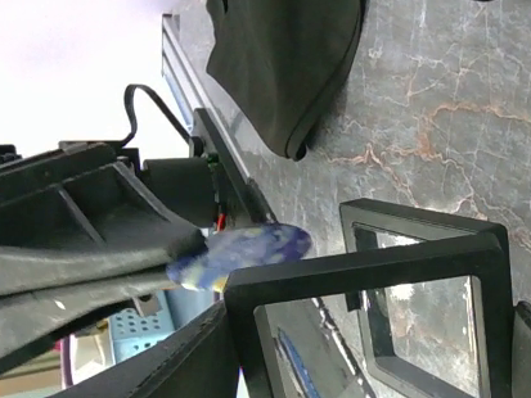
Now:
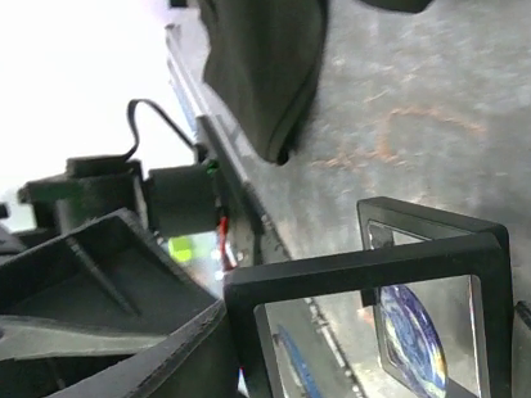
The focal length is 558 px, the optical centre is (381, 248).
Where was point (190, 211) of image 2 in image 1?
[188, 204]
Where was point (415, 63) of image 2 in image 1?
[473, 56]
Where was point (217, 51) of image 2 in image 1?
[226, 41]
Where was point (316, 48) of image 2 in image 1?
[349, 38]
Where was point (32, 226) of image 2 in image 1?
hidden
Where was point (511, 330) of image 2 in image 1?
on the gripper
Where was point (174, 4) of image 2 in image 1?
out of view
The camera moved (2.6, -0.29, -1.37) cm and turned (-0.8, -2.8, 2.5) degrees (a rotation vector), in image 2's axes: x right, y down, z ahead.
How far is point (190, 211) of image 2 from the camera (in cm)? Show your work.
In image 1: (188, 204)
Lens distortion: small
Without the rotation = (188, 204) rotated by (0.8, 2.8, -2.5) degrees = (216, 205)
Shift in x = 216 − 190 = 26 px
Pixels from centre = 216 − 381 = -165 px
Depth = (focal length × move right − pixels from centre × move ahead) ÷ shift = (558 × 2.6 − (-165) × (-1.37)) ÷ 26 = (1450.8 − 226.05) ÷ 26 = 1224.75 ÷ 26 = 47.1 cm
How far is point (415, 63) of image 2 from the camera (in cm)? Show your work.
In image 1: (473, 56)
Lens distortion: small
Without the rotation = (473, 56) rotated by (0.8, 2.8, -2.5) degrees = (493, 41)
Shift in x = 493 − 415 = 78 px
Pixels from centre = 493 − 381 = 112 px
Depth = (focal length × move right − pixels from centre × move ahead) ÷ shift = (558 × 2.6 − 112 × (-1.37)) ÷ 78 = (1450.8 − (-153.44)) ÷ 78 = 1604.24 ÷ 78 = 20.6 cm
